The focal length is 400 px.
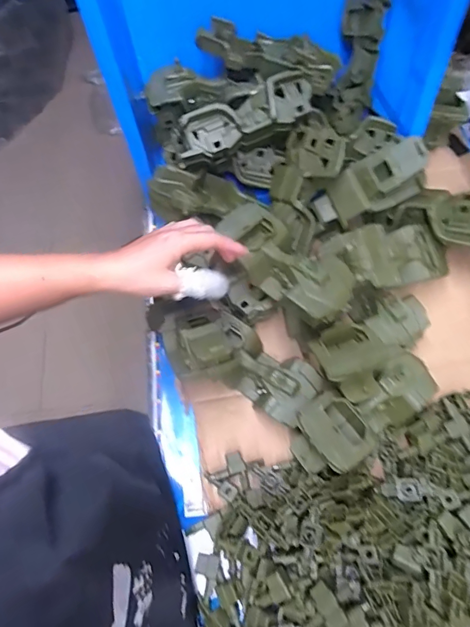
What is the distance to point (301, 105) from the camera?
499 mm

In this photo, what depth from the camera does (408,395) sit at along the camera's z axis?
1.518ft

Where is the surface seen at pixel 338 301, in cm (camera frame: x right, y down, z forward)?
(11.4, -1.3, 43.8)

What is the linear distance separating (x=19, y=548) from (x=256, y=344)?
39.5cm

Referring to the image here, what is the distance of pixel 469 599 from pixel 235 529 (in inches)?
9.22

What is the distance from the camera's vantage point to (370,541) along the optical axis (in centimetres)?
41.8

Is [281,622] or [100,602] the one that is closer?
[100,602]

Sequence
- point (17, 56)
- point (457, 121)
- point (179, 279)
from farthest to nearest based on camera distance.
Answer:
point (17, 56) > point (457, 121) > point (179, 279)

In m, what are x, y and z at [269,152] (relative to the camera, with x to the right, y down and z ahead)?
(0.049, -0.228, 0.565)

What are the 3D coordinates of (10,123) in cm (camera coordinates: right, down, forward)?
(-94.2, -79.7, 167.2)

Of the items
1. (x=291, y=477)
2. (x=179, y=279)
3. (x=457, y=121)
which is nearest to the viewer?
(x=179, y=279)

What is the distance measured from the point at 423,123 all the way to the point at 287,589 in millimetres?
580

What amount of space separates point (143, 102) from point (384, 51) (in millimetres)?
345

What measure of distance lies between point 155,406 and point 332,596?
28.7 centimetres

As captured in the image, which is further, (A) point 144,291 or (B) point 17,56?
(B) point 17,56

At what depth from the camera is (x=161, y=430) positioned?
1.680 feet

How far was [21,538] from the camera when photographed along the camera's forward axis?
0.176m

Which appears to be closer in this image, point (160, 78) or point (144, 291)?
point (144, 291)

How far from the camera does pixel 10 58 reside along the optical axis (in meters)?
1.490

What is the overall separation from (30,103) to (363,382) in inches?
72.25

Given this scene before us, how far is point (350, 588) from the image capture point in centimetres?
39.8

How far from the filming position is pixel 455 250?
583 mm

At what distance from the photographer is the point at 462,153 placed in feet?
2.227
